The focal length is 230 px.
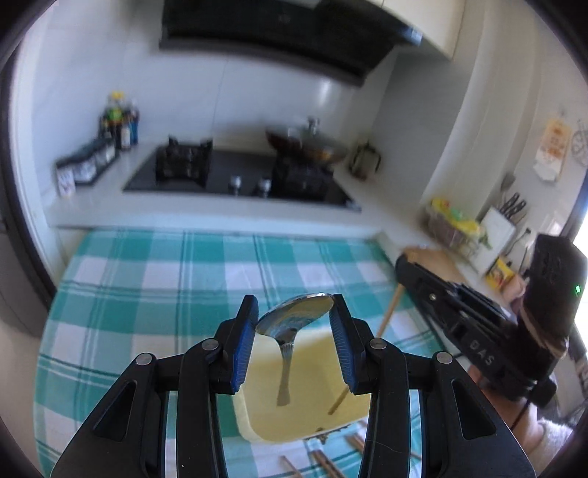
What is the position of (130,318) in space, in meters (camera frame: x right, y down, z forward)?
(-0.286, 0.134, 0.313)

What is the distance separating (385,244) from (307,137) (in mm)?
442

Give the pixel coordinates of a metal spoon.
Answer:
[294,318]

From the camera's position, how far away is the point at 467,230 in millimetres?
667

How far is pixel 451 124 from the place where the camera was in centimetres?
62.3

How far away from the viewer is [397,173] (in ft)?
3.137

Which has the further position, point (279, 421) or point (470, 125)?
point (470, 125)

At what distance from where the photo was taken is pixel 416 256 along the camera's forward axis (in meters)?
0.607

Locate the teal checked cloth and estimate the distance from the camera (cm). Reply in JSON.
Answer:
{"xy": [146, 279], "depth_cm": 38.8}

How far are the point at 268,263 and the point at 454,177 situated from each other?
0.874 meters

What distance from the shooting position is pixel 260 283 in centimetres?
47.5

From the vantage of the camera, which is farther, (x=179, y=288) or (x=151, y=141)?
(x=151, y=141)

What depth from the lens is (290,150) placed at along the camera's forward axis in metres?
0.685

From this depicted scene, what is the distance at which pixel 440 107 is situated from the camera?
2.144 feet

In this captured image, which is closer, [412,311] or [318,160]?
[412,311]

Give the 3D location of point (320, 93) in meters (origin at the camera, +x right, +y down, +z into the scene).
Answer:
(0.143, -0.744, 0.948)

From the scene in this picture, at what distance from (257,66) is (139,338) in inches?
43.09

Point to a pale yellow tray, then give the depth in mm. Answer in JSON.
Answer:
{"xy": [312, 408], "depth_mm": 265}

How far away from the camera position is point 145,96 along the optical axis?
0.724m

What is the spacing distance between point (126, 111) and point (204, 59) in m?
0.411
